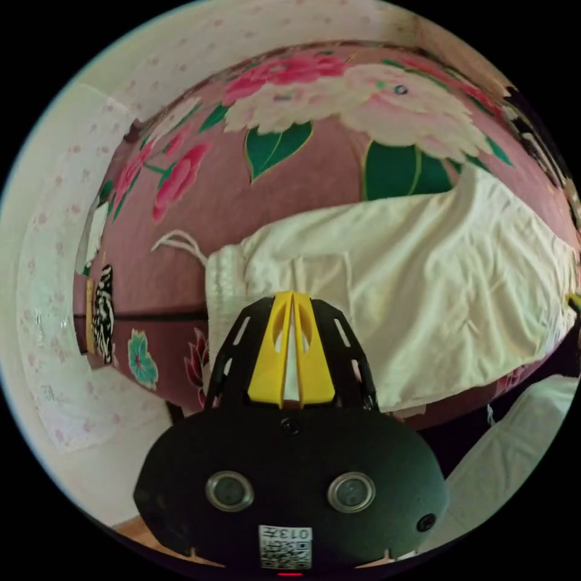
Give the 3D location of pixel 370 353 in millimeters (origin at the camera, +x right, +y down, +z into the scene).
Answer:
(77, 60, 159)

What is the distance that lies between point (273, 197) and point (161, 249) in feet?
0.87

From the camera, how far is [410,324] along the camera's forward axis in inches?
5.83

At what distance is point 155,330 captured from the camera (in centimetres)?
28.2

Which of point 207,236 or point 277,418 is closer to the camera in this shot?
point 277,418

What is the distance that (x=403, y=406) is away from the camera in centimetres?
14.8

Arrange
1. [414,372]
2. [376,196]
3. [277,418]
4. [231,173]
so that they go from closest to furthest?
[277,418], [414,372], [376,196], [231,173]

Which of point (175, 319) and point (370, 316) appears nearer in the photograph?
point (370, 316)

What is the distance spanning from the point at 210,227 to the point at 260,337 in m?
0.25

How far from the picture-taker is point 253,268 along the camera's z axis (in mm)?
172

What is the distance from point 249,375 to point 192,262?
261 mm

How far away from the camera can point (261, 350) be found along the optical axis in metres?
0.08

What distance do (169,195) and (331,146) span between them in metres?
0.37

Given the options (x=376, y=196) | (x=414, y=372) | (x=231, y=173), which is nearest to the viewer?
(x=414, y=372)

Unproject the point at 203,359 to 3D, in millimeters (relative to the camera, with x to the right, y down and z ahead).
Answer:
(-150, 105, 244)

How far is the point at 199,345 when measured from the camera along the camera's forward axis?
0.25 m

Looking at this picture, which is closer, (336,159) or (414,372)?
(414,372)

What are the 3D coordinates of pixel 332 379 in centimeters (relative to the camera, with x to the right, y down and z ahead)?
(1.6, 3.6, 6.6)

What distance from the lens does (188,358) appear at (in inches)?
9.98

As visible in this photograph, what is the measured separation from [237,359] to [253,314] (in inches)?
1.18

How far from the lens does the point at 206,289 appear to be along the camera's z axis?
0.601 feet

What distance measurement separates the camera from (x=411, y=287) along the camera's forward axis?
0.15 meters

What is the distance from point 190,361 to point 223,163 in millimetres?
378
